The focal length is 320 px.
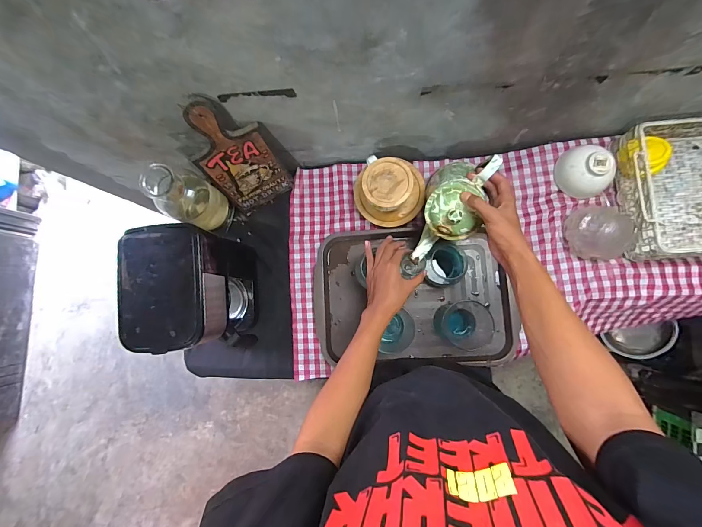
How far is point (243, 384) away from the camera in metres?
1.43

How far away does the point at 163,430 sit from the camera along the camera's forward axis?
1.45 meters

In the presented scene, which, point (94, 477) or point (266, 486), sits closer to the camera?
point (266, 486)

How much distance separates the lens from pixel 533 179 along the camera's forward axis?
703mm

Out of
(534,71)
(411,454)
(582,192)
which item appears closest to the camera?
(411,454)

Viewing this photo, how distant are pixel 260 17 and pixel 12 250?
1961 mm

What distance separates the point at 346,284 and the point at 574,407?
1.588ft

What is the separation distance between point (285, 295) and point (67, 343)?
4.773ft

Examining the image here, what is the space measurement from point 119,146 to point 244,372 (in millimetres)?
552

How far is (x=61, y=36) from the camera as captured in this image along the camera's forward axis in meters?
0.40

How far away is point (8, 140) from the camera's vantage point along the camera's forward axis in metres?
0.67

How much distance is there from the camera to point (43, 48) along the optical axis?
415 millimetres

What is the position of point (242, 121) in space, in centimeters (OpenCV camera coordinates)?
(-19.8, -25.8, 58.4)

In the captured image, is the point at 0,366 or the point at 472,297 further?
the point at 0,366

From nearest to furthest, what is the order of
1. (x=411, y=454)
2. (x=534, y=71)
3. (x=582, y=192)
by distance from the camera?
(x=411, y=454) < (x=534, y=71) < (x=582, y=192)

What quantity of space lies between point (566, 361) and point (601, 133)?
574 millimetres

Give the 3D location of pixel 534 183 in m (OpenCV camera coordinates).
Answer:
(0.402, -0.175, 0.702)

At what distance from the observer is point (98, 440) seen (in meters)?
1.44

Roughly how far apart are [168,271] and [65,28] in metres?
0.32

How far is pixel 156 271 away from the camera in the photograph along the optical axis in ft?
1.65

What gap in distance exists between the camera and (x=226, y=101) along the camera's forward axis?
0.54 m

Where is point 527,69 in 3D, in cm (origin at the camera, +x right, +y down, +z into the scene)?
(26.6, -29.3, 48.4)

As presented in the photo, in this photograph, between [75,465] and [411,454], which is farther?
[75,465]
